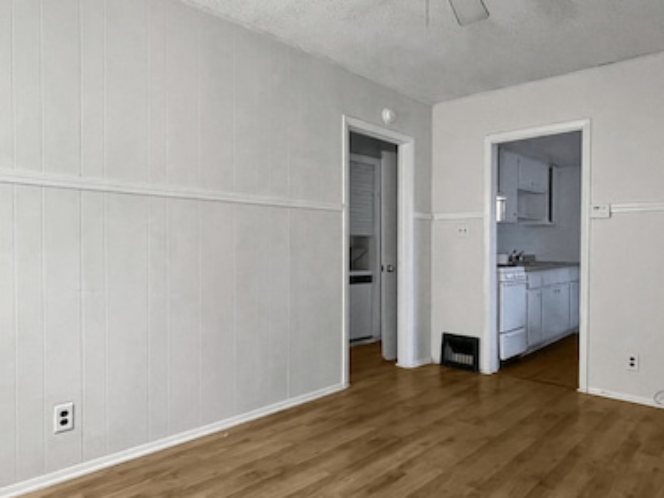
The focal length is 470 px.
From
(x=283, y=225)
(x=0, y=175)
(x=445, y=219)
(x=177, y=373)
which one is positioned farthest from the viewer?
(x=445, y=219)

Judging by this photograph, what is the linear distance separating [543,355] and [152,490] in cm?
409

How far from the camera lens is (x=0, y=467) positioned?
2256mm

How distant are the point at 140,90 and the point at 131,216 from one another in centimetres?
69

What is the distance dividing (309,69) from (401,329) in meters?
2.46

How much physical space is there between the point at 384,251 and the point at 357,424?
232 cm

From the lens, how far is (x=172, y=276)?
284 cm

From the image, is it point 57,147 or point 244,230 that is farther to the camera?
point 244,230

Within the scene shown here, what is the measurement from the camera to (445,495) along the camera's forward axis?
2073 mm

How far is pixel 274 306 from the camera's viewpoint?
334 centimetres

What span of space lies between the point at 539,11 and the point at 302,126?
1.71 m

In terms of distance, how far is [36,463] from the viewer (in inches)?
92.5

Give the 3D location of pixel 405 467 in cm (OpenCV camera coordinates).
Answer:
(39, 114, 238)

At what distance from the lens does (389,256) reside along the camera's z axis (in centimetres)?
498

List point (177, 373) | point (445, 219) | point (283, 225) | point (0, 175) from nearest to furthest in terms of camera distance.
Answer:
point (0, 175), point (177, 373), point (283, 225), point (445, 219)

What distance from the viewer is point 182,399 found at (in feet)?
9.37

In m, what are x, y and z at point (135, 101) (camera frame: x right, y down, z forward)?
(-1.04, -0.78, 2.74)

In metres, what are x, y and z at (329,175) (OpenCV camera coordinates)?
(0.00, -0.55, 3.72)

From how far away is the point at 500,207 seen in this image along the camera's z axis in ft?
16.3

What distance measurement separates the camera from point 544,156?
606cm

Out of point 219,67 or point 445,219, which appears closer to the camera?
point 219,67

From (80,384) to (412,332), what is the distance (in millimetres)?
2837

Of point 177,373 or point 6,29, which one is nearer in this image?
point 6,29
